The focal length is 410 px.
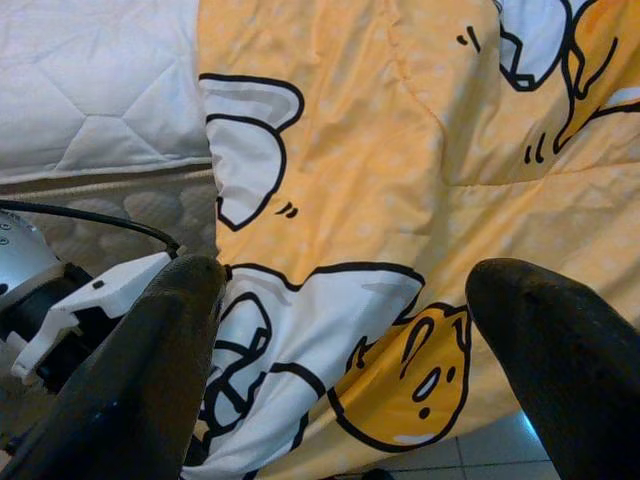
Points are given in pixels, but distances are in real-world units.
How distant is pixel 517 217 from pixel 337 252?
0.181m

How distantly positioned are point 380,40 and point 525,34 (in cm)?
12.9

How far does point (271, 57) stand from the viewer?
0.377 m

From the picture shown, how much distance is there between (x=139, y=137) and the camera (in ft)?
1.376

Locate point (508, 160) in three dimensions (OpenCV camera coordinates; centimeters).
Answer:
(16.5, -6.6, 35.0)

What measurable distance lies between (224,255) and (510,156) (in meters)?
0.258

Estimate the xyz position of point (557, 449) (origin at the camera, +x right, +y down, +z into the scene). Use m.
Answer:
(0.043, 0.039, 0.073)

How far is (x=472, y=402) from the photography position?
307mm

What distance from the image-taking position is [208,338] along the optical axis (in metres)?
0.088

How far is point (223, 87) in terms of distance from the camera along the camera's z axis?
387 millimetres

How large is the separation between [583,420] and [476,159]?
12.15 inches

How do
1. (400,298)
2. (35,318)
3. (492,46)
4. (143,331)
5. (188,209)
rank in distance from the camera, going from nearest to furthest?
(143,331)
(35,318)
(400,298)
(492,46)
(188,209)

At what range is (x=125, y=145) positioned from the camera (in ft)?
1.389

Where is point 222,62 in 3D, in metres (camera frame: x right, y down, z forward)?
(-0.091, -0.167, 0.388)

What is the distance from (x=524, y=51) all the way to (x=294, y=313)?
0.307 m

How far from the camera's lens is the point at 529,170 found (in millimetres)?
361

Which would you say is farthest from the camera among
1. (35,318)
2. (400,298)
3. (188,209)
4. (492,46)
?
(188,209)

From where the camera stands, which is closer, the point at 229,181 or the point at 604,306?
the point at 604,306

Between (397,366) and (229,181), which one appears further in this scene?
(229,181)

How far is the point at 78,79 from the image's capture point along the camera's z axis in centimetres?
41.8

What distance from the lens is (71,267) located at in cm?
25.3

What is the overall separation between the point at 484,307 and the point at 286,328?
18.1 centimetres
